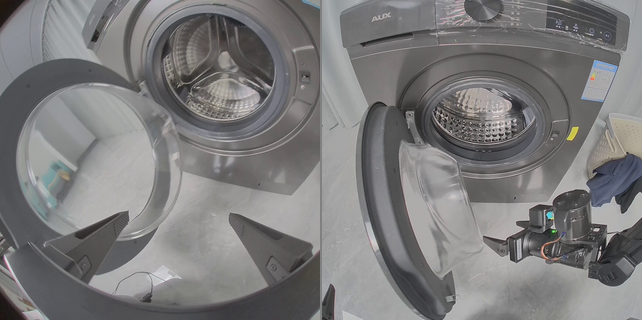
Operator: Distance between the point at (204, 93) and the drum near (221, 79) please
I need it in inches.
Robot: 4.1 inches.
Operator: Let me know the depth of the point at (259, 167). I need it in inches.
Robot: 10.1 inches.
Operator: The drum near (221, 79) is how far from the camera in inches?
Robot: 14.1 inches.
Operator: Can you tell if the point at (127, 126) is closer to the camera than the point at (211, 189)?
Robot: No.
